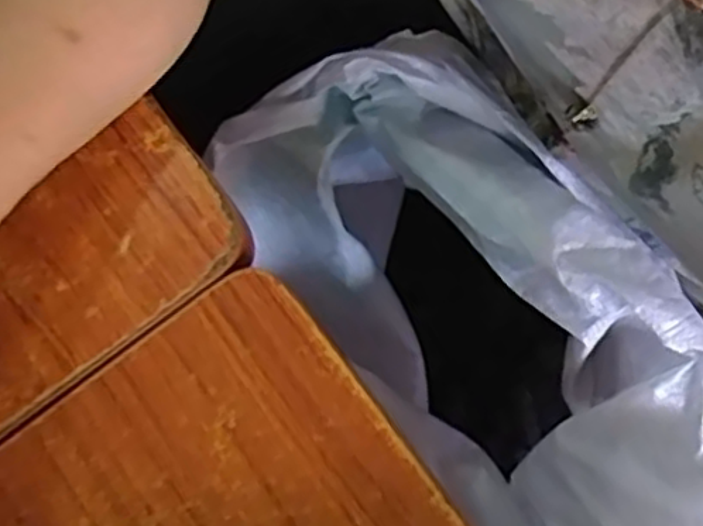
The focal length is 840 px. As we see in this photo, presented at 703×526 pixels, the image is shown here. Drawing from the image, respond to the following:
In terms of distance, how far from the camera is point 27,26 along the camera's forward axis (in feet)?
0.96

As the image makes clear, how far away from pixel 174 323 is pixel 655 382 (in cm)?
23.6

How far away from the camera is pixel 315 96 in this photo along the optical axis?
42.7cm

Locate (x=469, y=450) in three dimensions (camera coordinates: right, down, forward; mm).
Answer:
(82, 124, 582)

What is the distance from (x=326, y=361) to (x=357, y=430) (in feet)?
0.09

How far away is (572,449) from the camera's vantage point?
0.46 meters

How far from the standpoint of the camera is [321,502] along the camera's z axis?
0.31 m

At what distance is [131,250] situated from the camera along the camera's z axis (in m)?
0.33

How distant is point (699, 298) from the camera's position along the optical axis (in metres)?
0.42

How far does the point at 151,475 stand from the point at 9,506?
50 mm

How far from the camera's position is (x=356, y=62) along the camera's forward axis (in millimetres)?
407

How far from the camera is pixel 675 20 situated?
233 millimetres

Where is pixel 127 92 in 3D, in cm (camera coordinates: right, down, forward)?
(-8.4, -6.6, 32.6)

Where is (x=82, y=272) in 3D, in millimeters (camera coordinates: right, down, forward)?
(-100, 2, 333)

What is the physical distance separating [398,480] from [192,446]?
2.94 inches

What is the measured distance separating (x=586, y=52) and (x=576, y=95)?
25 millimetres

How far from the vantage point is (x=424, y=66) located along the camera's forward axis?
0.41 meters
